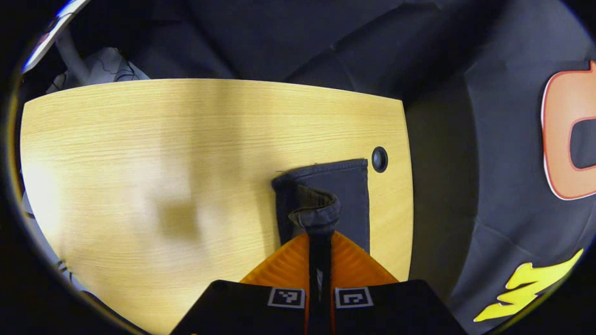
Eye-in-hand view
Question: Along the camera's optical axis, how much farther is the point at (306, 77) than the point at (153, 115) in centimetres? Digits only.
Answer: 44.4

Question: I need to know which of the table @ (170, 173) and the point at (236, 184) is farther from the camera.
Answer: point at (236, 184)

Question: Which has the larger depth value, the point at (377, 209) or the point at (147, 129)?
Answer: point at (377, 209)

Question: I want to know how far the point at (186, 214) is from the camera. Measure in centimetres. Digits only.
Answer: 20.9

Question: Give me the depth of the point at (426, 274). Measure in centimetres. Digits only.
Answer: 44.9

